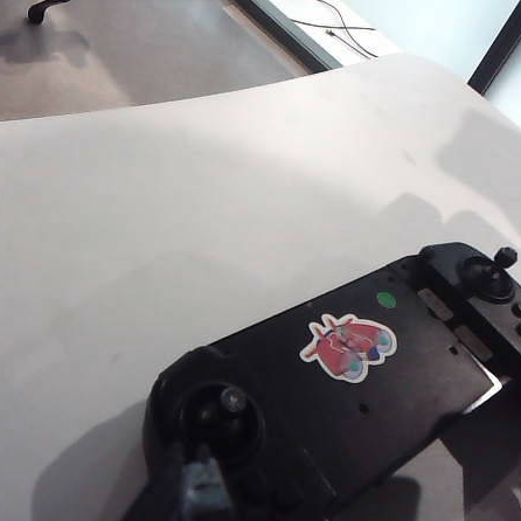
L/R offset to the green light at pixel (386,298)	8 cm to the right
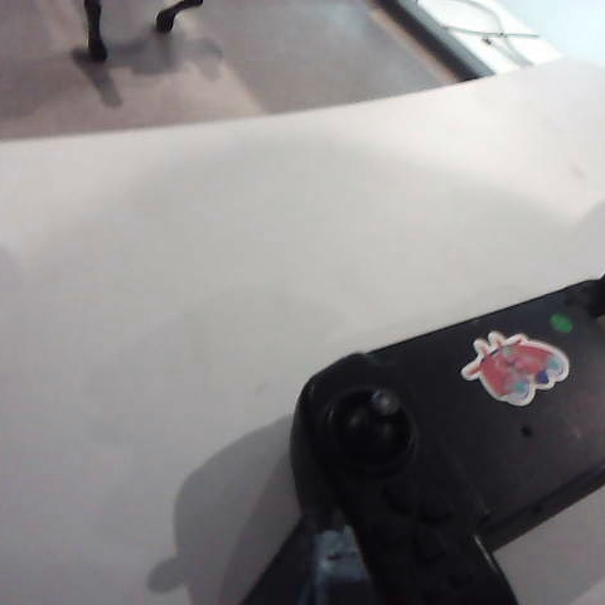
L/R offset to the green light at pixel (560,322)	9 cm to the right
